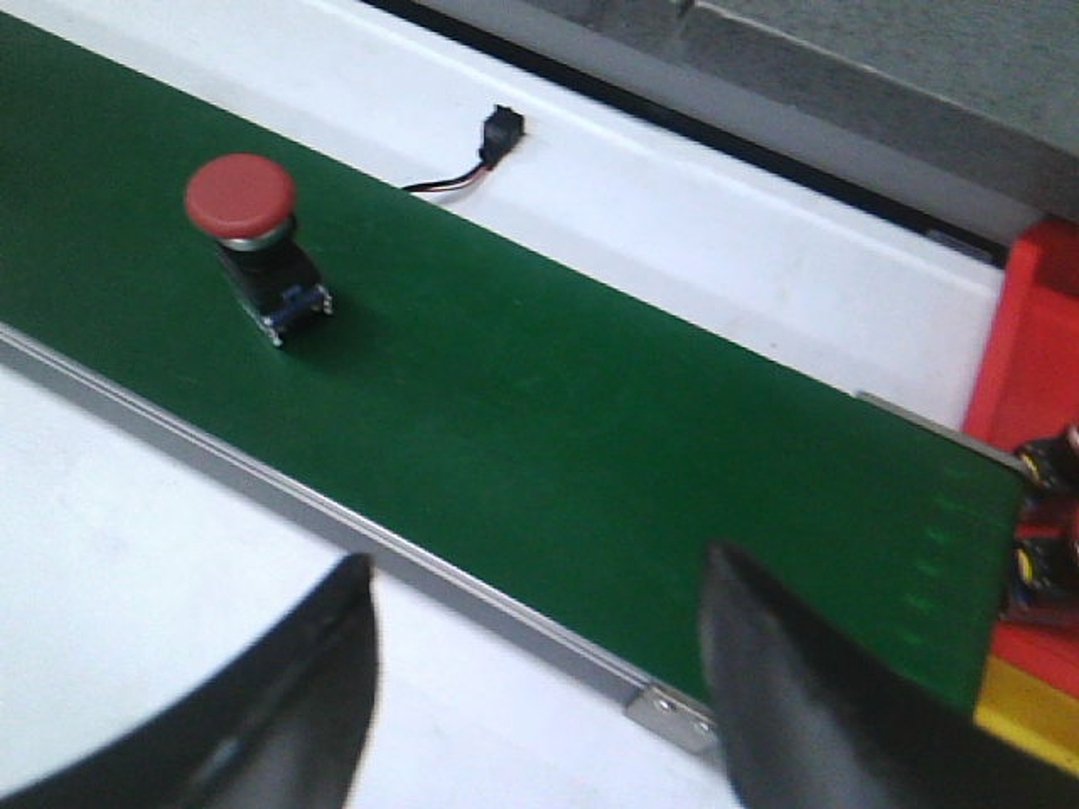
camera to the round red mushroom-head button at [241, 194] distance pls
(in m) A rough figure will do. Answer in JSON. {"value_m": 0.31}
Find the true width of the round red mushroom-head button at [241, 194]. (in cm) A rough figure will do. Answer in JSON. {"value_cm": 4}
